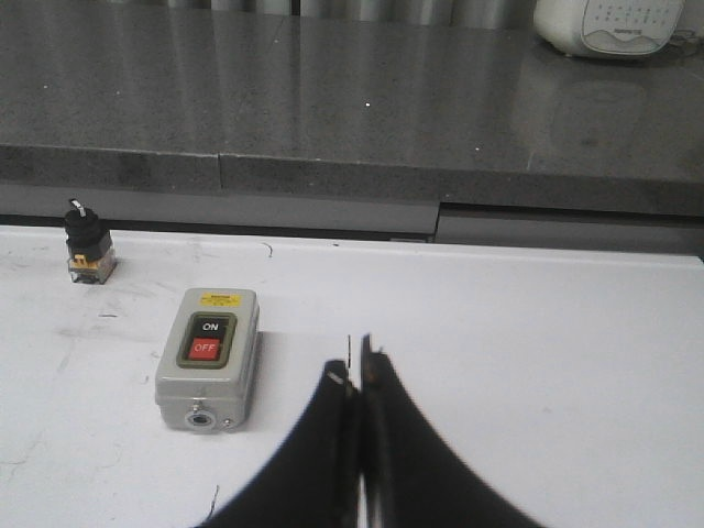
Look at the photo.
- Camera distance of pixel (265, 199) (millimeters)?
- It's 561 millimeters away.
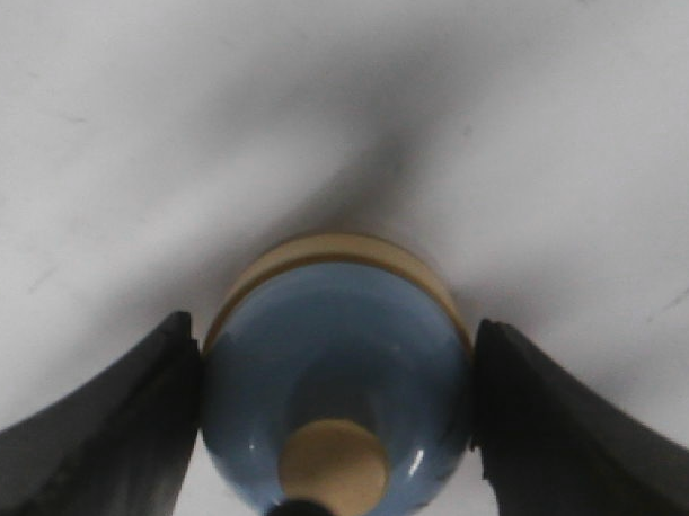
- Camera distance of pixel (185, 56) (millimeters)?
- It's 132 millimeters away.
